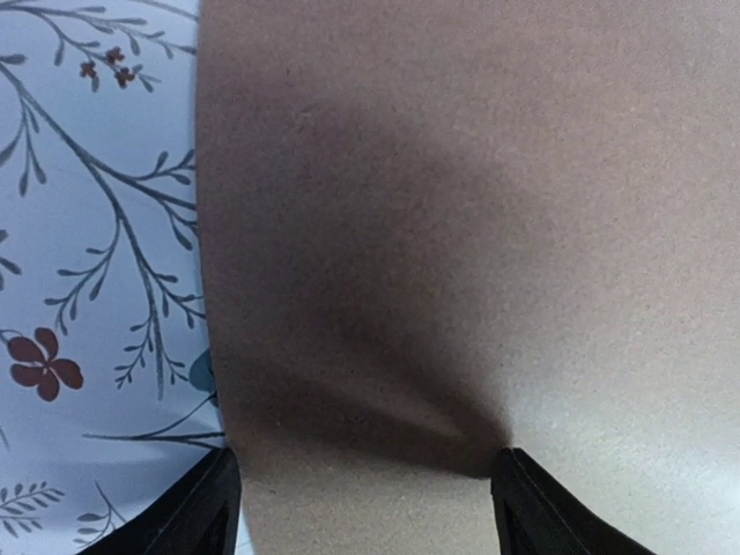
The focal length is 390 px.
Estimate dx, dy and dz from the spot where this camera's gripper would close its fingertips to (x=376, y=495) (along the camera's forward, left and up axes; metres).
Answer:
(0.000, -0.002, -0.008)

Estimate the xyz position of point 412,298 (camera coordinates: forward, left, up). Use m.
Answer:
(0.087, -0.010, -0.006)

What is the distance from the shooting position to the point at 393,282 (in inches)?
3.38

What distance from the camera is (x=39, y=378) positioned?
6.7cm

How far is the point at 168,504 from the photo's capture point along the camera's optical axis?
0.207 ft

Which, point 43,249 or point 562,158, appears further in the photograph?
point 562,158

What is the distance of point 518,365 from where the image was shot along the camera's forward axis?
91 mm

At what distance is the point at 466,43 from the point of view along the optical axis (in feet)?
0.268

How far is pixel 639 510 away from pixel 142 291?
17.8 centimetres

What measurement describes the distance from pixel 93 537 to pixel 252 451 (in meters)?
0.061

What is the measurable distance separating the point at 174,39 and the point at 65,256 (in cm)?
5.2

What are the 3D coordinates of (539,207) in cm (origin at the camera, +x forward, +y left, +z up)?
(8.8, -4.2, 1.6)

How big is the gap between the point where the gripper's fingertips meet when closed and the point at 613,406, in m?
0.073

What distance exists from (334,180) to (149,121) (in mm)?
43

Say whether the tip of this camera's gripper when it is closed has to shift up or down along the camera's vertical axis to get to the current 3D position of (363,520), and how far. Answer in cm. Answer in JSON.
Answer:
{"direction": "down", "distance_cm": 1.8}

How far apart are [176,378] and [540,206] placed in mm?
97

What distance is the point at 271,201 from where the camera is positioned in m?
0.081

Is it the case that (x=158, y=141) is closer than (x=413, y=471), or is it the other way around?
(x=158, y=141)

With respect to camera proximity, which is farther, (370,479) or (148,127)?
(370,479)

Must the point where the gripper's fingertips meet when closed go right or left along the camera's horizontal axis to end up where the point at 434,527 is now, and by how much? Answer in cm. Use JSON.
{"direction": "right", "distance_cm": 1.9}

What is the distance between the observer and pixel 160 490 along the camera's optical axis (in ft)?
0.281

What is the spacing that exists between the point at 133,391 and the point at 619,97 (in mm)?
149

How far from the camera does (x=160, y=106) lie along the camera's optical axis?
0.234 ft

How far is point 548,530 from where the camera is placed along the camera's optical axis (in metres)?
0.060

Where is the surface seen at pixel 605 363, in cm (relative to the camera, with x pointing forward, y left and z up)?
(9.4, -6.6, -2.5)
